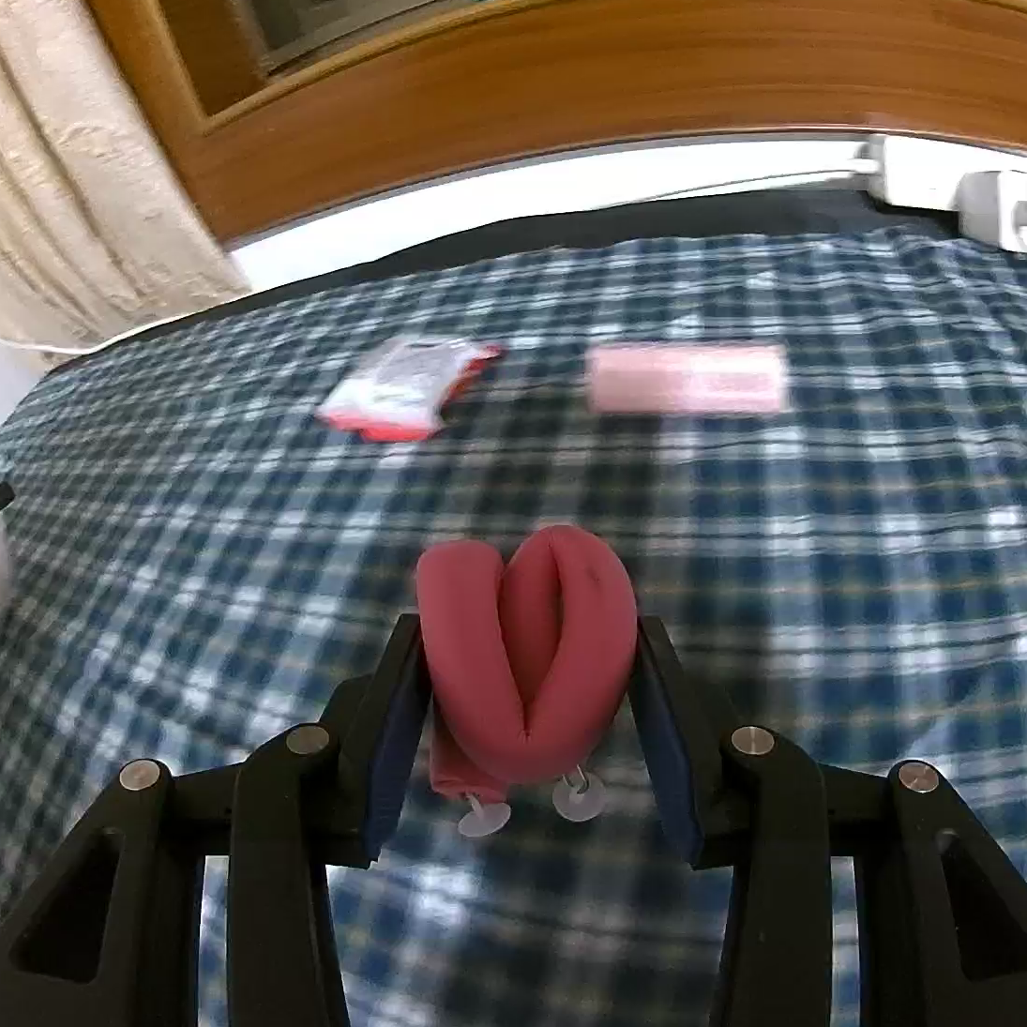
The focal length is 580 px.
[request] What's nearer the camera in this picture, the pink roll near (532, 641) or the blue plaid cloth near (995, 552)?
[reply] The pink roll is nearer.
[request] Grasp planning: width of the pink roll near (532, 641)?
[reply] 1.5in or so.
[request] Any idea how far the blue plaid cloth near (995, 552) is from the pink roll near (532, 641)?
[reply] About 5.7in.
